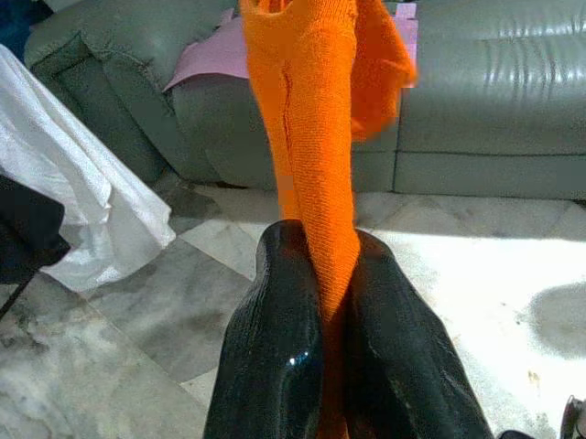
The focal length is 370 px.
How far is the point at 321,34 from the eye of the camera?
0.07m

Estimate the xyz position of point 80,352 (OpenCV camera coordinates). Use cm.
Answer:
(-54.9, 34.1, 94.1)

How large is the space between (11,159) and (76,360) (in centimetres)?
54.5

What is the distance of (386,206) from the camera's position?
1.08m

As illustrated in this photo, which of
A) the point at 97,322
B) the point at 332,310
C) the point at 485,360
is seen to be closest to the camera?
the point at 332,310

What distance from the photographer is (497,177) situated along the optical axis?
0.93 metres

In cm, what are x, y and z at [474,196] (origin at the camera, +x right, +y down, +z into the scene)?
(50.2, -6.4, 103.6)

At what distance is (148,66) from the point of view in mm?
860

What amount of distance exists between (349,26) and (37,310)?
125.5cm

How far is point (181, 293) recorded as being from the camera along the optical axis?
998 millimetres

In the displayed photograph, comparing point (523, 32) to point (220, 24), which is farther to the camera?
point (220, 24)

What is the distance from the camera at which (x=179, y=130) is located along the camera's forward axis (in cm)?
98.5

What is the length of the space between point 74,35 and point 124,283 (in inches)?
25.55

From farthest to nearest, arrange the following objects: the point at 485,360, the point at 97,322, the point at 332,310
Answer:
1. the point at 97,322
2. the point at 485,360
3. the point at 332,310

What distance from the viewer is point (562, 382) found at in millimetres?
745

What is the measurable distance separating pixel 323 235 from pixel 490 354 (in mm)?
884

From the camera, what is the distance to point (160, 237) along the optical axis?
2.960ft

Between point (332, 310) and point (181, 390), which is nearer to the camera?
point (332, 310)

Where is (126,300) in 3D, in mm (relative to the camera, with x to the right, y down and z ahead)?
(-463, 223, 1014)

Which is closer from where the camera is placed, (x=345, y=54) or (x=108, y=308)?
(x=345, y=54)

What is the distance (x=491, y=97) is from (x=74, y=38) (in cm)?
95.7

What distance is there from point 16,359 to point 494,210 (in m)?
1.33

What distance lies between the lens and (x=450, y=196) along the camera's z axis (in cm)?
106.3
